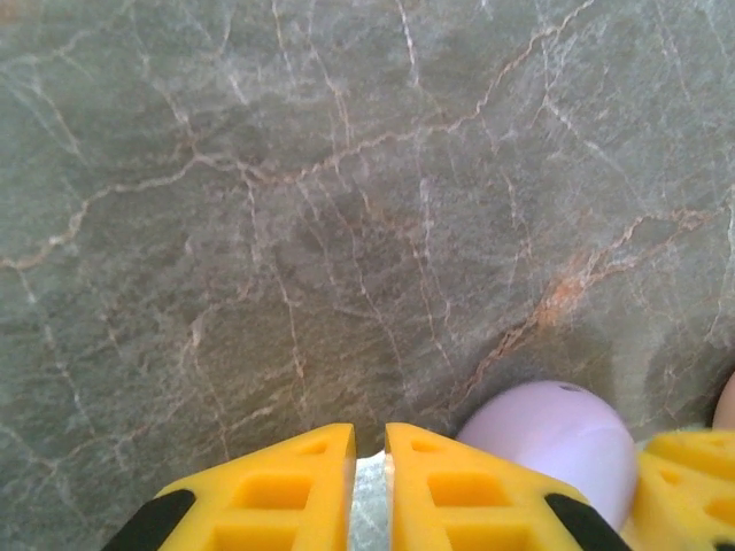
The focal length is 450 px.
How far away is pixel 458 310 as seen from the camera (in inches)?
3.79

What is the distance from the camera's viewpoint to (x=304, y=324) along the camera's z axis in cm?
8.4

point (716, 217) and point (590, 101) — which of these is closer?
point (590, 101)

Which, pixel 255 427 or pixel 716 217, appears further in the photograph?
pixel 716 217

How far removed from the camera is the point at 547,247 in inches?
3.99

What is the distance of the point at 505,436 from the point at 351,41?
8.0 cm

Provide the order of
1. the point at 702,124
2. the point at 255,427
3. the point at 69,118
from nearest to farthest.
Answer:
the point at 69,118 → the point at 255,427 → the point at 702,124

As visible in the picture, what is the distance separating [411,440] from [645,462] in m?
0.068

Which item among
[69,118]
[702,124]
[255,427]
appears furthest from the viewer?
[702,124]

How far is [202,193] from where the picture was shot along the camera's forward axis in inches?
2.85

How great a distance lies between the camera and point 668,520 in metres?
0.087

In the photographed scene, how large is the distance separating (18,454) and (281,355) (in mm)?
44

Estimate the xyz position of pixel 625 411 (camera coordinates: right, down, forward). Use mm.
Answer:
(74, 38, 125)

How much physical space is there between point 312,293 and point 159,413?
0.034 m

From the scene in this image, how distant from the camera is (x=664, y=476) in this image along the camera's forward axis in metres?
0.102

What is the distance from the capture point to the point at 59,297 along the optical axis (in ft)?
0.223

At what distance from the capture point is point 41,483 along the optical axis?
0.073 metres

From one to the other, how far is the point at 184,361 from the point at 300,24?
0.059 metres

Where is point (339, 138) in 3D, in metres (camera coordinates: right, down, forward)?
(-0.004, -0.024, 0.079)

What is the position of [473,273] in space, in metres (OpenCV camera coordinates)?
(0.024, -0.001, 0.095)

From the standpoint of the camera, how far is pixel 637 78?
100mm
